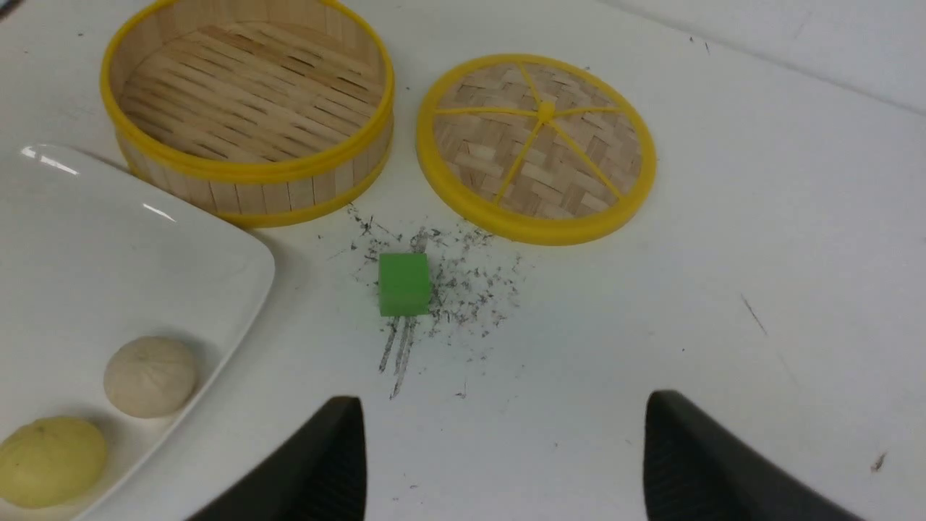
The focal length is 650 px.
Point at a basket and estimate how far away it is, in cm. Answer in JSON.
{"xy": [249, 82], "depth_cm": 55.9}
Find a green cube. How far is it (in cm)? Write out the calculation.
Position in the image: (403, 276)
Opposite edges: (404, 254), (404, 315)
Size in pixels = 315 − 254 = 61 px
Real size ≈ 4.5 cm
Distance from the camera = focal length × real size ÷ size in pixels = 650 × 4.5 ÷ 61 = 48.0 cm
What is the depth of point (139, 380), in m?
0.39
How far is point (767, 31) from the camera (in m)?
0.72
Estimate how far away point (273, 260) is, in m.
0.50
